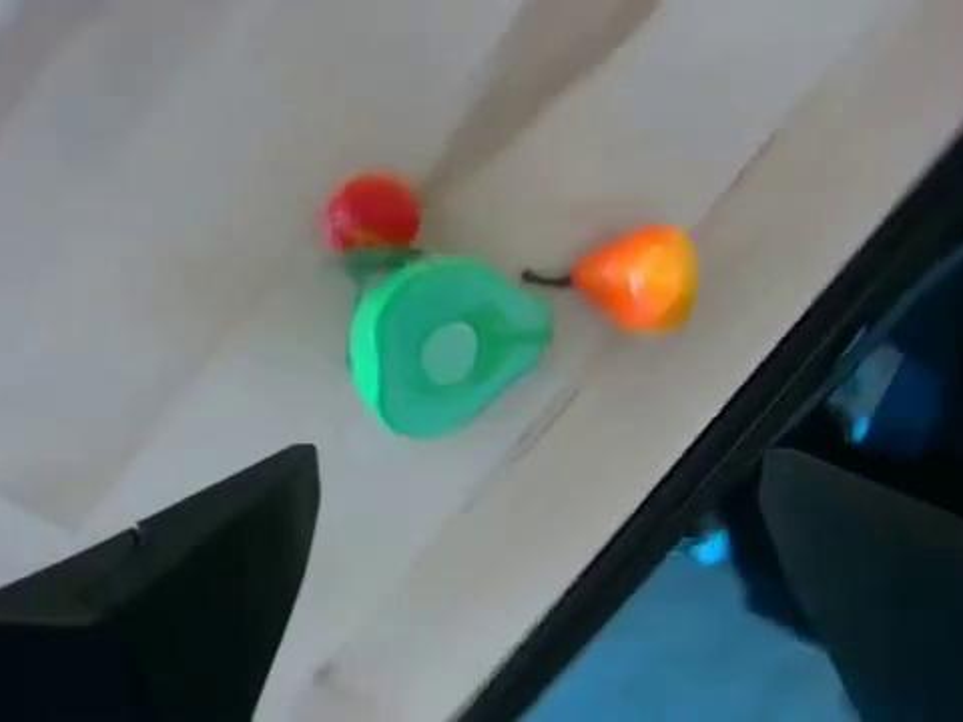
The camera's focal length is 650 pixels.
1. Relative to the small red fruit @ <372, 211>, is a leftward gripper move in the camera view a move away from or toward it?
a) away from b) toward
b)
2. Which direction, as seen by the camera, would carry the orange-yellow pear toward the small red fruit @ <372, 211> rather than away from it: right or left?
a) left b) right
a)
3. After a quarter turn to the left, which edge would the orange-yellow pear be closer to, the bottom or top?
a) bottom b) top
b)
